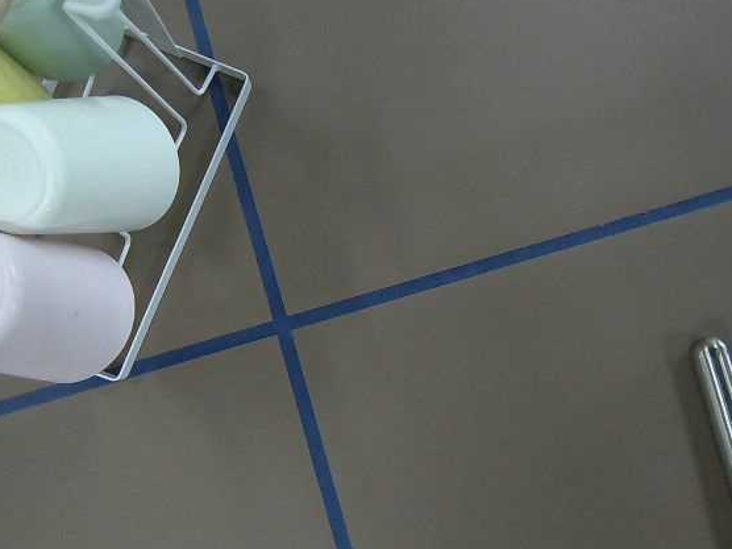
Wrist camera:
**When you look at this picture and think about how far things are from the camera, which would you say is nearer, the spot at (119,119) or the spot at (331,283)? Answer in a sentence.**
That's the spot at (119,119).

**How far is the spot at (574,55) to the spot at (119,119)? (Unit: centimeters) Tell me briefly.**
Estimated: 31.7 centimetres.

**What distance separates the spot at (225,299) from the camera? (Unit: centimeters) Answer in a sentence.**
The depth is 42.4 centimetres.

**Range to the spot at (581,240)? (Unit: centimeters) Answer in a sentence.**
The spot at (581,240) sits about 42.9 centimetres away.

**Compute the norm of the vector from the spot at (331,283) to the spot at (124,418). (Unit: centimeters) Tell me briefly.**
About 16.6 centimetres apart.

**Let me know the depth of the spot at (124,418). (Unit: centimeters) Tell me briefly.**
About 41.5 centimetres from the camera.

